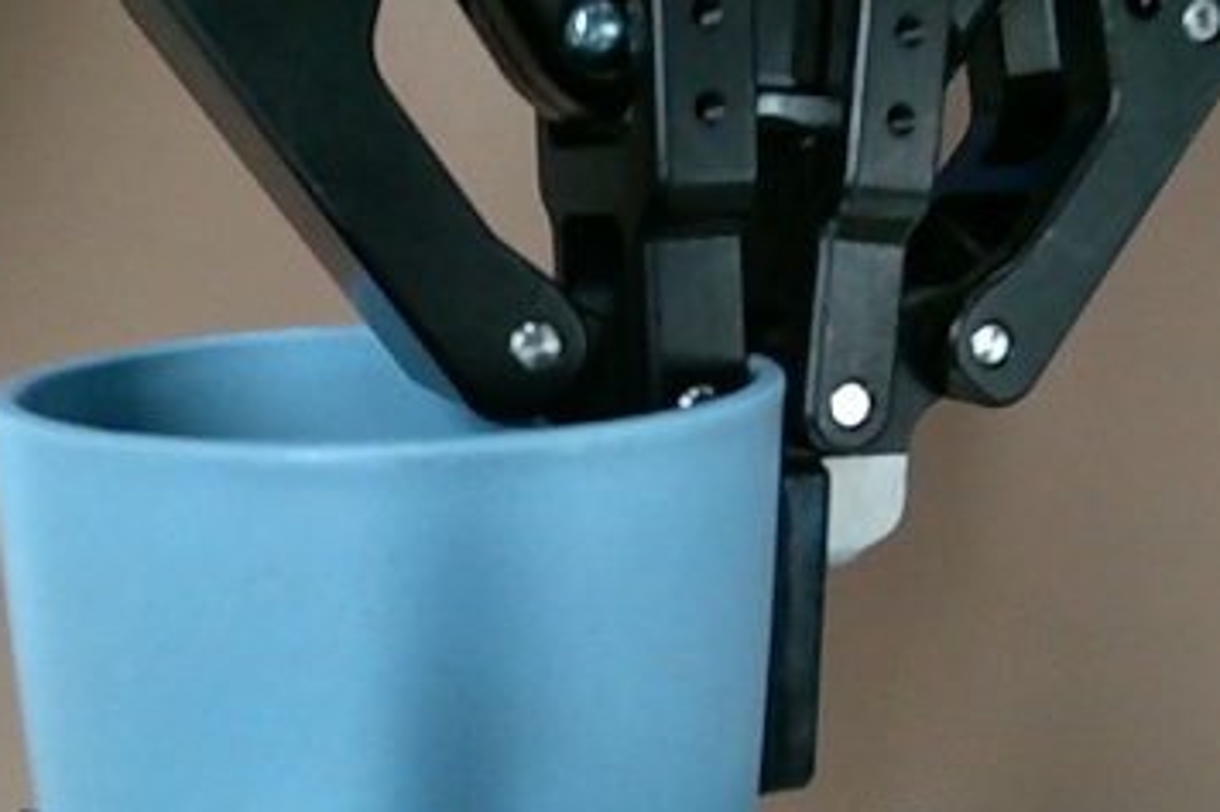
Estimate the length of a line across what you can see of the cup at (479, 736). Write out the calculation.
True size ≈ 7.1 cm
Opposite edges: (25, 736), (759, 736)
Size in pixels = 759 - 25 = 734 px
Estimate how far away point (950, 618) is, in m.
0.56
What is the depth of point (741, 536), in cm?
12.8
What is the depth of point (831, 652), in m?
0.56
